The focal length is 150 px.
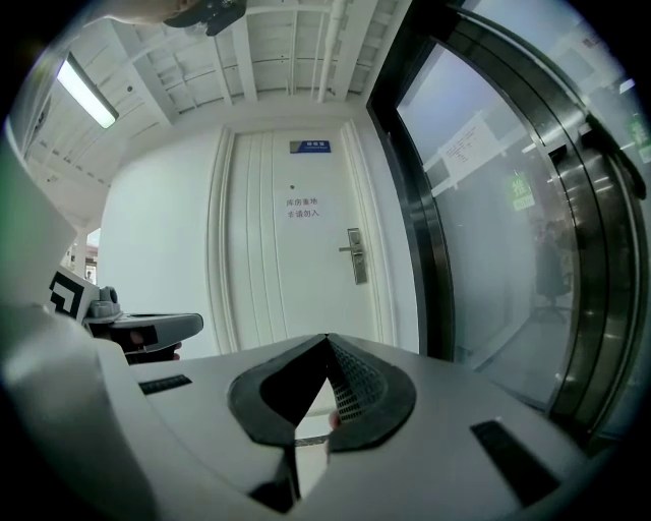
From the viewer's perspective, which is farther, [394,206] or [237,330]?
[394,206]

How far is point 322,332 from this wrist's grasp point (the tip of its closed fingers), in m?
0.793

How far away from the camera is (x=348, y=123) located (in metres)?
0.950

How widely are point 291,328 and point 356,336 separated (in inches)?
14.89

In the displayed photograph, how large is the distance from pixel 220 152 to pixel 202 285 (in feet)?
2.822

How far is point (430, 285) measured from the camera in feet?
2.751

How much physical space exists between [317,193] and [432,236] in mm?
761

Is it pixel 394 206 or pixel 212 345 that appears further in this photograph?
pixel 394 206

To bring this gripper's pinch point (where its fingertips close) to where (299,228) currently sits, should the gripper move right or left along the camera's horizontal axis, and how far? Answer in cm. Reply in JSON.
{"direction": "left", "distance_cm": 15.7}

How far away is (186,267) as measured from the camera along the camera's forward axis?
0.684m

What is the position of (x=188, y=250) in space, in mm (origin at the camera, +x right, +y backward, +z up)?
(-790, -694, 50)

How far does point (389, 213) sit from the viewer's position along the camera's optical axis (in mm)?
921

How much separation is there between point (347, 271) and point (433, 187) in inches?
28.95

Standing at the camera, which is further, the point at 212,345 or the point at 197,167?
the point at 197,167

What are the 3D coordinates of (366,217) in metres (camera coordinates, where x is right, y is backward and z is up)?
(0.230, -0.889, 0.254)

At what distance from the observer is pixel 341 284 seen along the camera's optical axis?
0.861 metres

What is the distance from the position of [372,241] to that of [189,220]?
1095 millimetres

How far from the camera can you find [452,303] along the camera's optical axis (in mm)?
741

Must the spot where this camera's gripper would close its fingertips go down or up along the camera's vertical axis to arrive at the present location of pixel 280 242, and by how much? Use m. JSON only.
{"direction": "up", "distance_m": 0.148}

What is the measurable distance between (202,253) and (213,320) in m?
0.362

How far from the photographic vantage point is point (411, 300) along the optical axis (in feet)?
2.903

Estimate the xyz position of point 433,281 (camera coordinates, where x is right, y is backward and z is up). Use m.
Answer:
(0.655, -0.843, -0.135)

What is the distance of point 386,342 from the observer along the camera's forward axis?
0.824 meters

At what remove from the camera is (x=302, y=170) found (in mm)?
897

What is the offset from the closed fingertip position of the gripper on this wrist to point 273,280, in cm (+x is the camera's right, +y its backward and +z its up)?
(-29.3, -70.0, -6.0)
